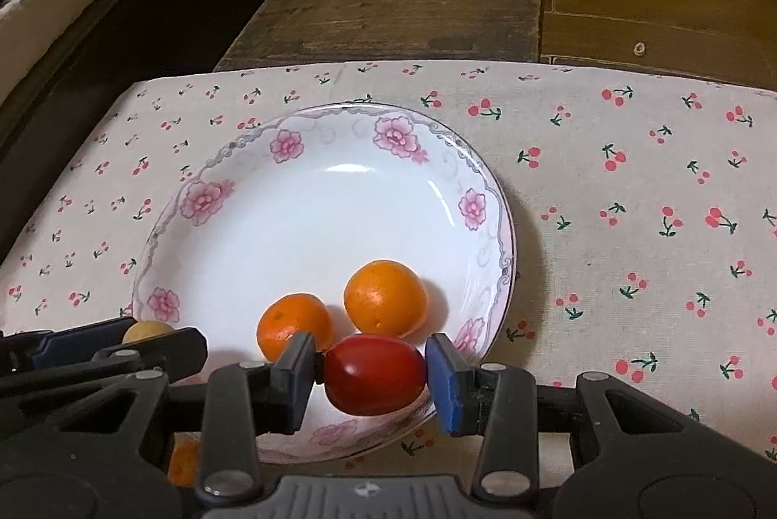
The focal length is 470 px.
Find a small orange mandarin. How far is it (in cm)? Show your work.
Position in the image: (385, 295)
Endpoints: (344, 292), (428, 302)
Size in the image = √((428 - 344)² + (302 - 292)²) = 85 px
Real size ≈ 3.5 cm
Depth = focal length · real size / size in the image = 470 · 3.5 / 85 = 19.4 cm
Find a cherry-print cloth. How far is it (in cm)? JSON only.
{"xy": [690, 220], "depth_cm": 19.4}
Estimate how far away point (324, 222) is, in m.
0.245
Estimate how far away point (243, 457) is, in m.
0.063
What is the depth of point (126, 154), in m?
0.340
